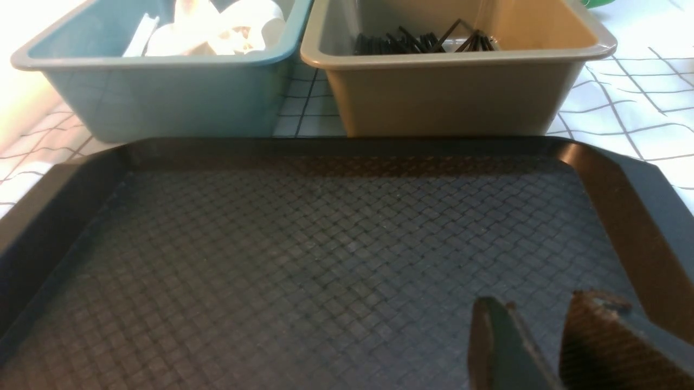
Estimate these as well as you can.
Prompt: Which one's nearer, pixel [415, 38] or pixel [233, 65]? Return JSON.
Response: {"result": "pixel [233, 65]"}

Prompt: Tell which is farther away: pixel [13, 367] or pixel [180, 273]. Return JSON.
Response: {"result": "pixel [180, 273]"}

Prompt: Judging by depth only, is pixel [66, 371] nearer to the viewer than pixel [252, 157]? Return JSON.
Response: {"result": true}

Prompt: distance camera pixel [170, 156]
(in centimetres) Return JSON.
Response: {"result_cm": 43.3}

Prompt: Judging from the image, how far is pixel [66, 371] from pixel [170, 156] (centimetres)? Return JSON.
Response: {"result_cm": 21.2}

